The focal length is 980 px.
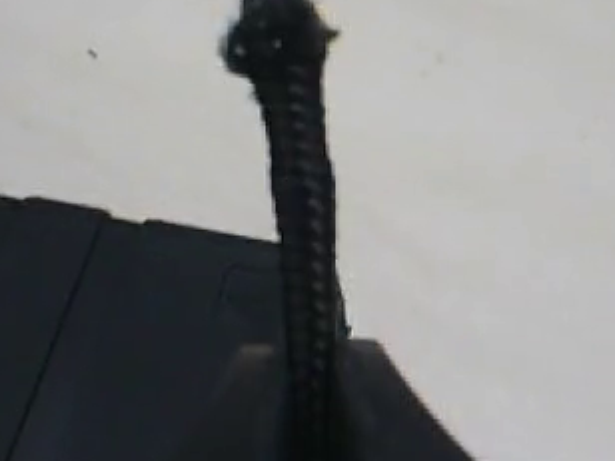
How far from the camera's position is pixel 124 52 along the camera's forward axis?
405 millimetres

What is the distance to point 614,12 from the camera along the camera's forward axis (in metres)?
0.42

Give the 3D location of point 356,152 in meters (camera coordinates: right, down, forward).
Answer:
(0.019, -0.030, 0.382)

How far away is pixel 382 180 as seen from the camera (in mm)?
376

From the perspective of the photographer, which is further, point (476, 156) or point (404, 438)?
point (476, 156)

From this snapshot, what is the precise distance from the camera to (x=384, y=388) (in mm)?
103

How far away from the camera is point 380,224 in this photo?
0.37 m

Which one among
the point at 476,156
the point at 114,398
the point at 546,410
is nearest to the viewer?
the point at 114,398

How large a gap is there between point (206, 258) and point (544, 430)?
128 mm

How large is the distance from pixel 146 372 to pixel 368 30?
20.6 cm

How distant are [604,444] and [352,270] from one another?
100 millimetres

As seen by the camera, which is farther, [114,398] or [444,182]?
[444,182]

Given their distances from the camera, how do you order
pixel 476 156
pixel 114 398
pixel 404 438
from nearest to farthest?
pixel 404 438 < pixel 114 398 < pixel 476 156

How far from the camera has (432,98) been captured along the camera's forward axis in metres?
0.40

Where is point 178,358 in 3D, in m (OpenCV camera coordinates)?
(-0.035, 0.035, 0.267)

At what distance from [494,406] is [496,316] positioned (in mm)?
33

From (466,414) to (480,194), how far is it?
3.42 inches

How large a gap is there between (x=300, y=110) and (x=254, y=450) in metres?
0.04

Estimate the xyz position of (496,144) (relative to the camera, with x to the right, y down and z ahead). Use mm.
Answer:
(73, -34, 386)

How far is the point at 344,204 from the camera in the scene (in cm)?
37.0

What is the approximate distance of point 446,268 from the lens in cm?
35.8

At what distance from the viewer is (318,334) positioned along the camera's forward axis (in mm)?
113

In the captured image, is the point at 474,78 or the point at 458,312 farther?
the point at 474,78
